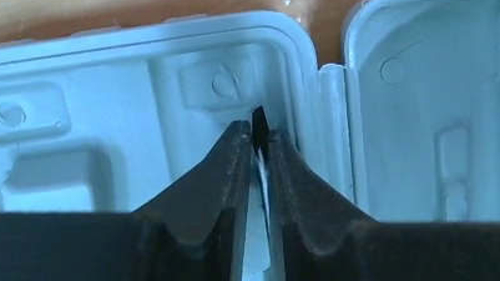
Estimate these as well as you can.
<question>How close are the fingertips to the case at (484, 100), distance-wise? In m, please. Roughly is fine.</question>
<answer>0.07</answer>
